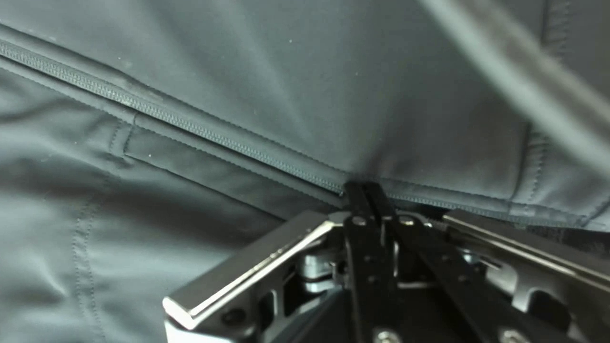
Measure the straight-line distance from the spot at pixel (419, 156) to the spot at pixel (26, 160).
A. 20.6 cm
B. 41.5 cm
A
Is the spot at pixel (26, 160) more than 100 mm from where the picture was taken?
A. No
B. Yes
B
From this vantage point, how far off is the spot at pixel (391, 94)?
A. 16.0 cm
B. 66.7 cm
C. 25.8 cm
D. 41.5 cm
A
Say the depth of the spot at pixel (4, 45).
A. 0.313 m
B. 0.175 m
B
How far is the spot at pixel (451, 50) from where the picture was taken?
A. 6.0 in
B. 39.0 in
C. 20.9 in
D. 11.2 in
A
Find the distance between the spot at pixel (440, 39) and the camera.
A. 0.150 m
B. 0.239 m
A
